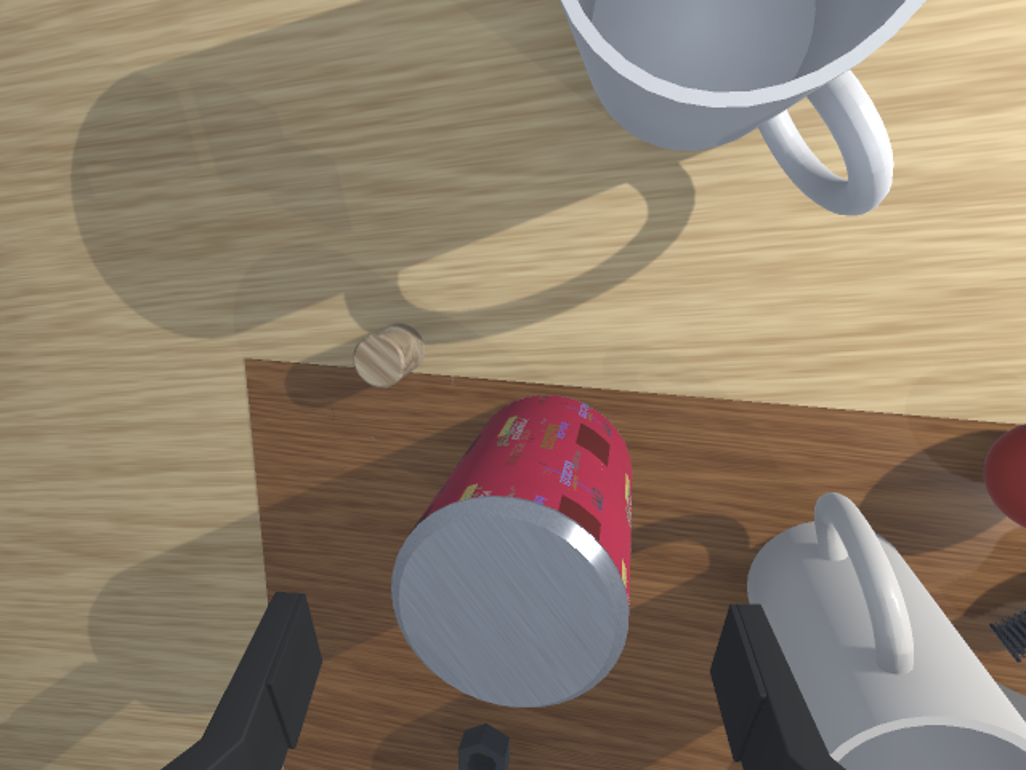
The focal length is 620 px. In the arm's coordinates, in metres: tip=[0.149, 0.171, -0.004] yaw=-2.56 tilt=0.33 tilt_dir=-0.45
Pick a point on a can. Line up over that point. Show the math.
Can: pixel (525, 559)
Spot straight below the gripper: (546, 527)
Gap right in the image ≈ -0.006 m
Gap up in the image ≈ -0.011 m
Image right, in the arm's axes = (cos(yaw), sin(yaw)) = (cos(-2.56), sin(-2.56)) = (-0.836, -0.549)
Image up, in the arm's axes = (-sin(yaw), cos(yaw)) = (0.549, -0.836)
Move = gap right × image right + gap up × image up = -0.006 × (-0.836, -0.549) + (-0.011) × (0.549, -0.836) = (-0.001, 0.012) m
Goal = tip + move = (0.149, 0.171) + (-0.001, 0.012) = (0.148, 0.183) m
Distance to move = √((-0.001)² + 0.012²) = 0.012 m
Lined up before moving (within 0.02 m)? 0.012 < 0.02, so yes
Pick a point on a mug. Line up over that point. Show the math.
Mug: pixel (888, 676)
Spot straight below the gripper: (546, 527)
Gap right in the image ≈ 0.102 m
Gap up in the image ≈ -0.047 m
Image right, in the arm's axes = (cos(yaw), sin(yaw)) = (cos(-2.56), sin(-2.56)) = (-0.836, -0.549)
Image up, in the arm's axes = (-sin(yaw), cos(yaw)) = (0.549, -0.836)
Move = gap right × image right + gap up × image up = 0.102 × (-0.836, -0.549) + (-0.047) × (0.549, -0.836) = (-0.111, -0.017) m
Goal = tip + move = (0.149, 0.171) + (-0.111, -0.017) = (0.038, 0.154) m
Distance to move = √((-0.111)² + (-0.017)²) = 0.112 m
Lined up before moving (within 0.02 m)? 0.112 ≥ 0.02, so no
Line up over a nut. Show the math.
Nut: pixel (484, 743)
Spot straight below the gripper: (546, 527)
Gap right in the image ≈ -0.041 m
Gap up in the image ≈ -0.186 m
Image right, in the arm's axes = (cos(yaw), sin(yaw)) = (cos(-2.56), sin(-2.56)) = (-0.836, -0.549)
Image up, in the arm's axes = (-sin(yaw), cos(yaw)) = (0.549, -0.836)
Move = gap right × image right + gap up × image up = -0.041 × (-0.836, -0.549) + (-0.186) × (0.549, -0.836) = (-0.068, 0.178) m
Goal = tip + move = (0.149, 0.171) + (-0.068, 0.178) = (0.081, 0.349) m
Distance to move = √((-0.068)² + 0.178²) = 0.191 m
Lined up before moving (within 0.02 m)? 0.191 ≥ 0.02, so no
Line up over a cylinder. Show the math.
Cylinder: pixel (388, 355)
Spot straight below the gripper: (546, 527)
Gap right in the image ≈ -0.079 m
Gap up in the image ≈ 0.026 m
Image right, in the arm's axes = (cos(yaw), sin(yaw)) = (cos(-2.56), sin(-2.56)) = (-0.836, -0.549)
Image up, in the arm's axes = (-sin(yaw), cos(yaw)) = (0.549, -0.836)
Move = gap right × image right + gap up × image up = -0.079 × (-0.836, -0.549) + 0.026 × (0.549, -0.836) = (0.080, 0.022) m
Goal = tip + move = (0.149, 0.171) + (0.080, 0.022) = (0.229, 0.193) m
Distance to move = √(0.080² + 0.022²) = 0.083 m
Lined up before moving (within 0.02 m)? 0.083 ≥ 0.02, so no
